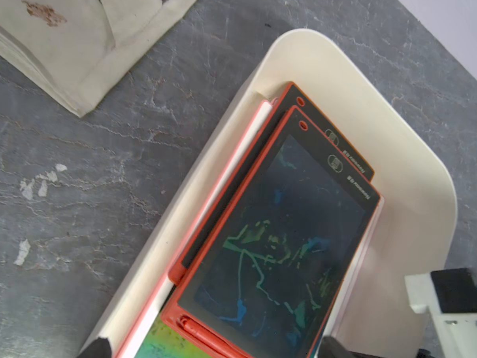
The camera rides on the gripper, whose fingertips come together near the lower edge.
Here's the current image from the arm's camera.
Query: How far past the fingertips, in the pointing direction, is the storage box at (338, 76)?
Result: 193 mm
Query: What's the left-right separation from the fingertips to the work glove?
Result: left by 113 mm
Query: I need to center on the storage box. Shift left or right?
Result: right
Query: From the tips of the fingers, how far forward along the approach axis is the work glove?
Result: 197 mm
Query: Fingertips: closer than 80 mm to the red-framed tablet? Write 1 for yes and 0 for no.
Result: 0
